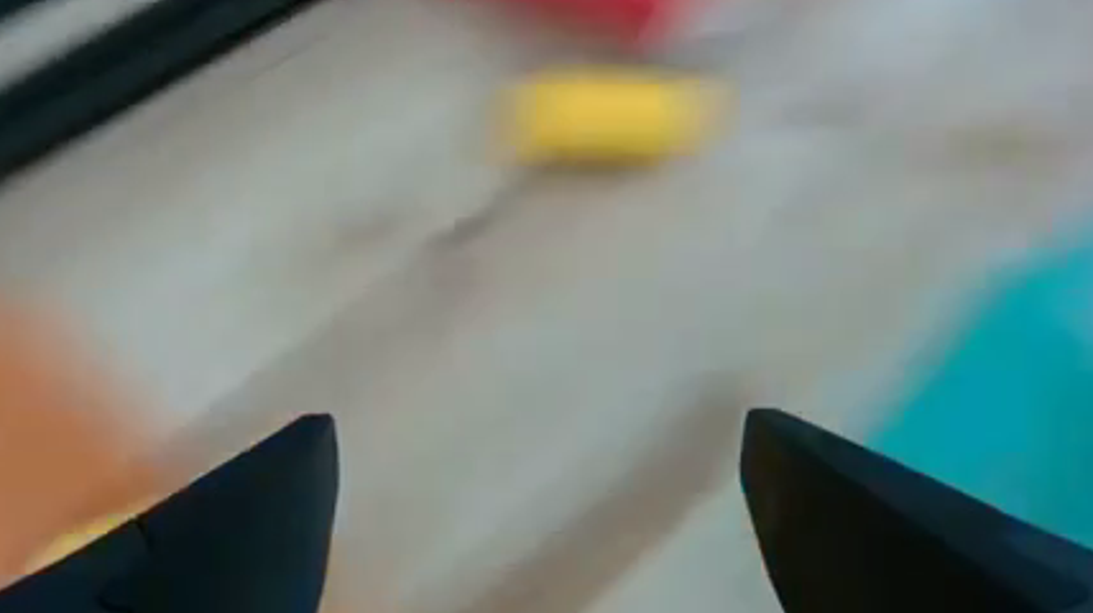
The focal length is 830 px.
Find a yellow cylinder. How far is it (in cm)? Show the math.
Position in the image: (593, 116)
Opposite edges: (615, 70), (615, 162)
Size in pixels = 162 − 70 = 92 px
Physical size ≈ 3.3 cm
Depth = focal length × physical size / size in pixels = 830 × 3.3 / 92 = 29.8 cm
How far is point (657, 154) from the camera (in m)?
0.306
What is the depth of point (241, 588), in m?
0.074
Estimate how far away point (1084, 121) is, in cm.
38.8
